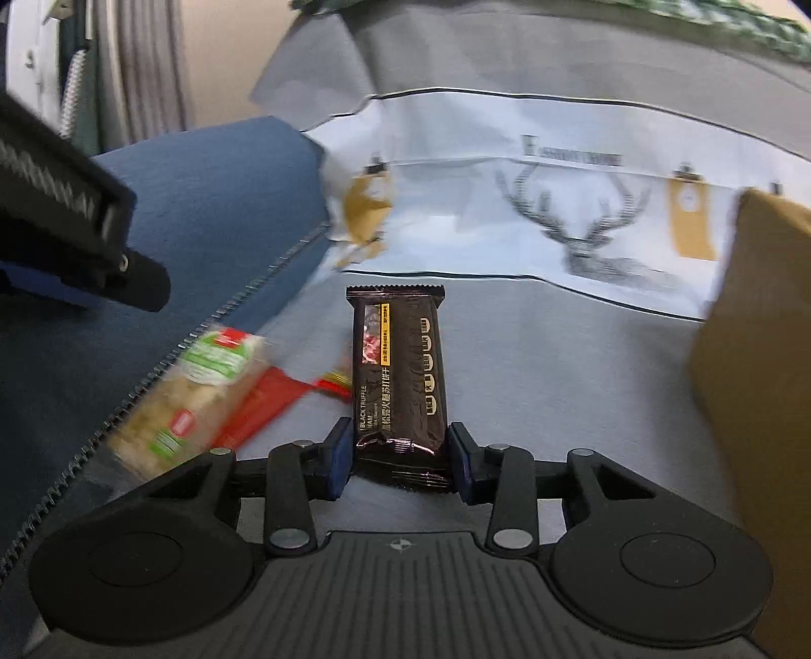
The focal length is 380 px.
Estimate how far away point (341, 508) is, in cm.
15.4
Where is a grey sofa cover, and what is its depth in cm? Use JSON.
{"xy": [557, 365], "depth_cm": 22.0}
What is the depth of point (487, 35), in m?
0.346
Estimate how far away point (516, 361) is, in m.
0.225
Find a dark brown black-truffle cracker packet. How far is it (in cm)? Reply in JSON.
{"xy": [400, 375], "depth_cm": 14.4}
